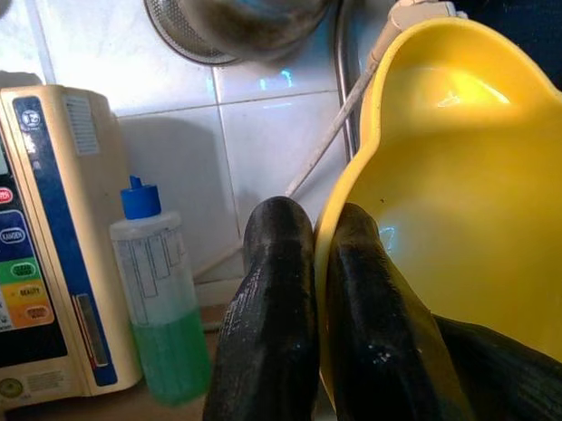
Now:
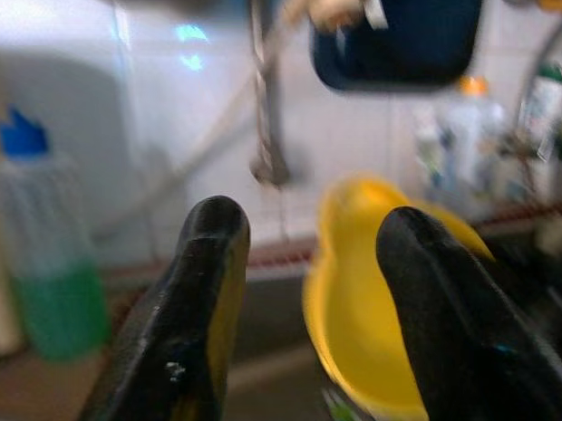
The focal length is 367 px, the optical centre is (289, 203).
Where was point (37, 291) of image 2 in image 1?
[151, 337]
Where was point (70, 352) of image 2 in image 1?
[178, 395]
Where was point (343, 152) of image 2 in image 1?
hidden
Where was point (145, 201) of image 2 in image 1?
[240, 243]
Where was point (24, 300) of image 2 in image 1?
[140, 344]
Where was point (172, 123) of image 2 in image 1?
[264, 168]
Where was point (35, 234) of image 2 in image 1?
[149, 285]
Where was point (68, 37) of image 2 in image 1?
[173, 100]
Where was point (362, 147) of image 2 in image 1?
hidden
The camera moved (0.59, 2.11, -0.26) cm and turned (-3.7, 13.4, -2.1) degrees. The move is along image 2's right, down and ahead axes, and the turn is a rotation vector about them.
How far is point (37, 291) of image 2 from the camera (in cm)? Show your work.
Match in image 1: (151, 337)
Lens distortion: small
Corrected for the turn = (151, 337) rotated by (3.7, -13.4, 2.1) degrees = (41, 319)
Parallax in y = 319 - 291 = 28 px
Pixels from centre = 319 - 203 = 116 px
Depth = (focal length * move down - pixels from centre * move ahead) / parallax = (367 * 2.11 - 116 * (-0.26)) / 28 = (774.37 - (-30.16)) / 28 = 804.53 / 28 = 28.7 cm
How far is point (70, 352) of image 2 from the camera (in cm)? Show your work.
Match in image 1: (178, 395)
Lens distortion: small
Corrected for the turn = (178, 395) rotated by (3.7, -13.4, 2.1) degrees = (73, 378)
Parallax in y = 378 - 352 = 26 px
Pixels from centre = 378 - 203 = 175 px
Depth = (focal length * move down - pixels from centre * move ahead) / parallax = (367 * 2.11 - 175 * (-0.26)) / 26 = (774.37 - (-45.5)) / 26 = 819.87 / 26 = 31.5 cm
